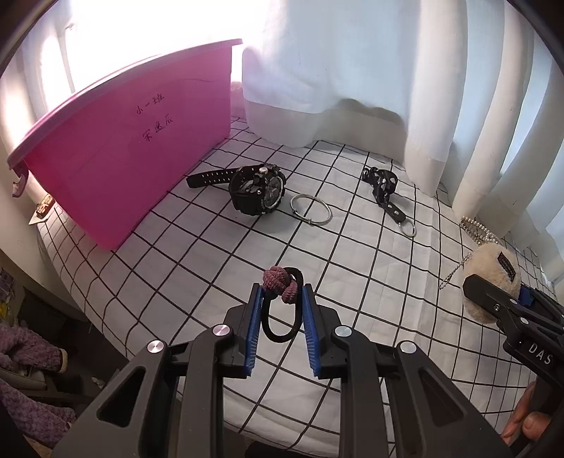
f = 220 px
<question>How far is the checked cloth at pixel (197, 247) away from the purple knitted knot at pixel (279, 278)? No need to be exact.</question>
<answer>The purple knitted knot at pixel (279, 278) lies at a distance from the checked cloth at pixel (197, 247) of about 14 centimeters.</answer>
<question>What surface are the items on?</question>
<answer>A white table with a black grid pattern</answer>
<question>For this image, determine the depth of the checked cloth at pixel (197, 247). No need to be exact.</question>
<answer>Seen from the camera, the checked cloth at pixel (197, 247) lies at a depth of 23 centimeters.</answer>
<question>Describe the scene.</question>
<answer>A black gripper is over a table, with a black loop bearing a reddish-purple knot between its jaws. A watch, a metal ring and a black strap with a ring lie further back, with a large pink bin to the left. White curtains hang behind, and a second black device is at the right edge.</answer>
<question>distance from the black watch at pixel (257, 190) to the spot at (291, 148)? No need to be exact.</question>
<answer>The distance from the black watch at pixel (257, 190) to the spot at (291, 148) is 16 centimeters.</answer>
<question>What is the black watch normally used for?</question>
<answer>Telling the time</answer>
